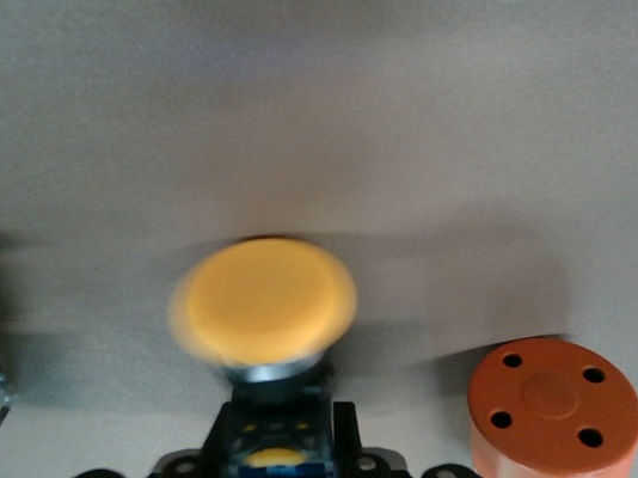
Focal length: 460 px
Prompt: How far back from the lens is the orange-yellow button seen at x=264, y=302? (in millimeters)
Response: Maybe 107 millimeters.

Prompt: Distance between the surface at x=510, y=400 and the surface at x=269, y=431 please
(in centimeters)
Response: About 6.9 centimeters apart.

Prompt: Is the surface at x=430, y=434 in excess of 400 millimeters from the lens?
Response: No.

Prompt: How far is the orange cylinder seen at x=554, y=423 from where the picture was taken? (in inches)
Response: 4.8 inches from the camera.

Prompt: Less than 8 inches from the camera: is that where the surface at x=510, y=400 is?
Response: Yes.

